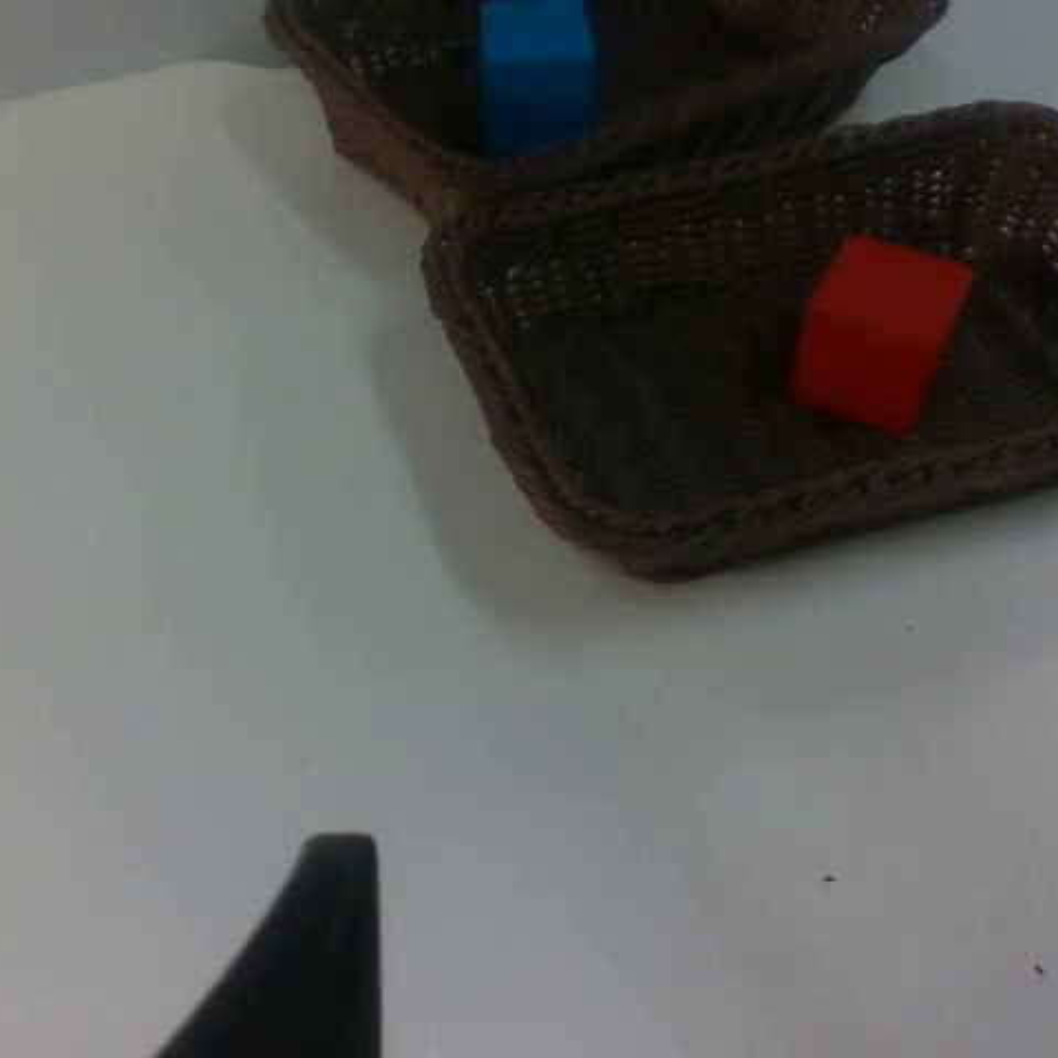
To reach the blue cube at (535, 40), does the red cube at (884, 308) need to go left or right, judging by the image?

Left.

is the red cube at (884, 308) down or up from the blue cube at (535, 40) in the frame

Down.

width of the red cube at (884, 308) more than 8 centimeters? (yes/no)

No.

